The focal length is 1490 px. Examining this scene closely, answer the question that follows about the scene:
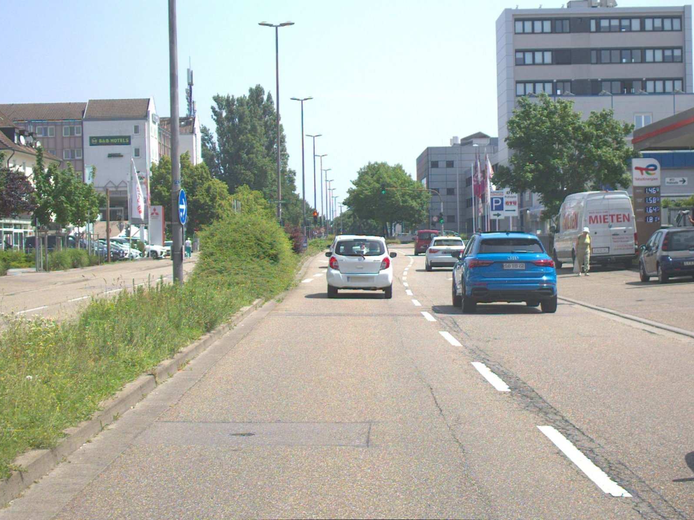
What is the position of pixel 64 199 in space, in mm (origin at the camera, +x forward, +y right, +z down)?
(70201, -13321, -2864)

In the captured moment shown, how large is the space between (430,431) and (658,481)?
2.60 meters

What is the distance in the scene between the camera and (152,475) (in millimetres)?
9595

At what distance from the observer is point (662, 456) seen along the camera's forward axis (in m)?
10.6

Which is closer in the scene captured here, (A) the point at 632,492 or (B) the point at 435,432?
(A) the point at 632,492

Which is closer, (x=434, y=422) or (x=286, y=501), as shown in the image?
(x=286, y=501)

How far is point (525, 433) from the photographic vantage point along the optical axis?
38.9 ft

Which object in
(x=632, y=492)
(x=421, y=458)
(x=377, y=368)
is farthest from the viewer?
(x=377, y=368)

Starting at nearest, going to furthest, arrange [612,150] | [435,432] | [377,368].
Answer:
1. [435,432]
2. [377,368]
3. [612,150]

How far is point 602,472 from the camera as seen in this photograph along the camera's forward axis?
390 inches

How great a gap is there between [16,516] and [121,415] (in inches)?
147

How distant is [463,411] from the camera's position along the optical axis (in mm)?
13197

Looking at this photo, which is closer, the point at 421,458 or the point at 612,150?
the point at 421,458

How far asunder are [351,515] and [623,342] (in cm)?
1385

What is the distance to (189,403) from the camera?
1360 centimetres

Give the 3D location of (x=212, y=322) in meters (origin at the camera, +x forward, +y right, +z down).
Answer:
(21.02, -1.89, 0.88)

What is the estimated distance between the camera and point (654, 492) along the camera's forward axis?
9038 mm

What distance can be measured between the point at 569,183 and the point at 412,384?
5815 centimetres

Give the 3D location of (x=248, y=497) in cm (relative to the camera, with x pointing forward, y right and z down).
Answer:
(877, -58, 139)

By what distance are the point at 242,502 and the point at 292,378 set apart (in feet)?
24.8

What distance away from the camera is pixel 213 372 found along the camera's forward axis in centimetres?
1679

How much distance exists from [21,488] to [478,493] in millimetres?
2711

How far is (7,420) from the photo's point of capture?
1059cm
